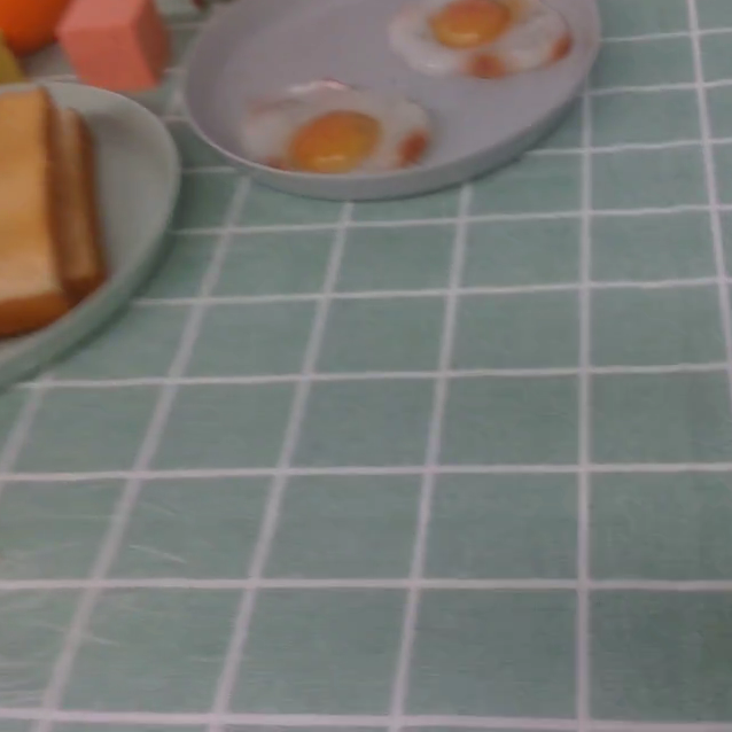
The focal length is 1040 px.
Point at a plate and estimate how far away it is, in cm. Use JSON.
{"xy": [298, 33], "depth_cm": 51.5}
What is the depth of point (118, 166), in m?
0.452
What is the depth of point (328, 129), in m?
0.442
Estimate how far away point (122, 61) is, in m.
0.493
